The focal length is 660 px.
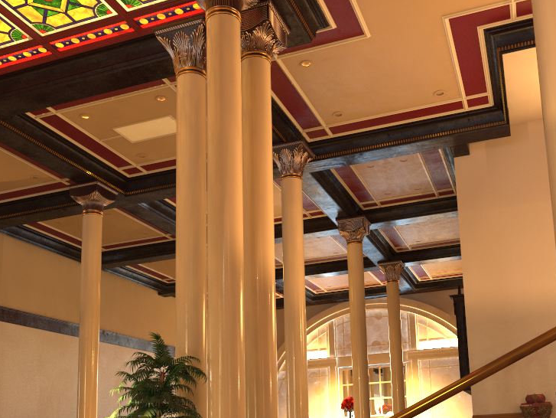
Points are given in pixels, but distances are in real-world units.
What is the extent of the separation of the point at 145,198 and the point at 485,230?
6548 millimetres

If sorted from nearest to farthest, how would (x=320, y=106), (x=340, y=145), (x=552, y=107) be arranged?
(x=552, y=107)
(x=320, y=106)
(x=340, y=145)

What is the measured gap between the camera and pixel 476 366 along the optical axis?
1075 cm

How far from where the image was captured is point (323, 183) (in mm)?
13181

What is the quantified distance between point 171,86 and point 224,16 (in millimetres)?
3141

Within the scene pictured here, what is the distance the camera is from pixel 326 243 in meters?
17.7

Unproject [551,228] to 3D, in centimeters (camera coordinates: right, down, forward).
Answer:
(458, 32, 1105)

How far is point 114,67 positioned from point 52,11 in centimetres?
101

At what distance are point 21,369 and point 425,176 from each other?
10.0 metres

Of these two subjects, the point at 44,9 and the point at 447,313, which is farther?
the point at 447,313

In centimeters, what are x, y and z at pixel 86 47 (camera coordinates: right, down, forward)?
(-249, -204, 920)

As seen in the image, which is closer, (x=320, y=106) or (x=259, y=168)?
(x=259, y=168)

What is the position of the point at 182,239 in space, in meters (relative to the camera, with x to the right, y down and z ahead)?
(-1.06, 0.35, 7.55)

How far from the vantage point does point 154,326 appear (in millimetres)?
20859

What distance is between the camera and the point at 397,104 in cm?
1087

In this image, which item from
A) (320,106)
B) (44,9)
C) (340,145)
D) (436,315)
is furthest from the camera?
(436,315)

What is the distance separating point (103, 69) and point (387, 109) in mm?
4405

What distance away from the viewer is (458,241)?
58.9 ft

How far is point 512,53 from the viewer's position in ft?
32.2

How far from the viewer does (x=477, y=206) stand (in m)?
11.6

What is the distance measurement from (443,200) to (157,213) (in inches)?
245

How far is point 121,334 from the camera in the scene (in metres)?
19.1

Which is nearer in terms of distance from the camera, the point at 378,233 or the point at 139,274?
the point at 378,233
